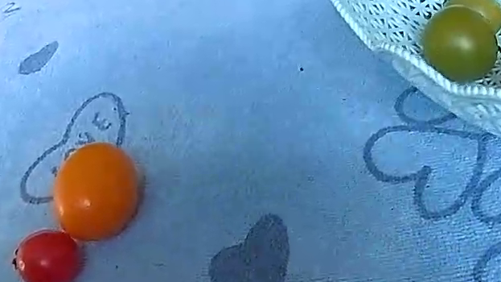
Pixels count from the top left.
Question: Would you mind estimating how wide the orange tomato seen at column 96, row 188 is, in metres?
Answer: 0.036

Question: Compute the depth of the orange tomato seen at column 96, row 188 in camera coordinates. [metres]
Answer: 0.199

Question: Measure how far the red tomato seen at column 47, row 260 and the orange tomato seen at column 96, row 188 are from each other. [metres]
Answer: 0.036

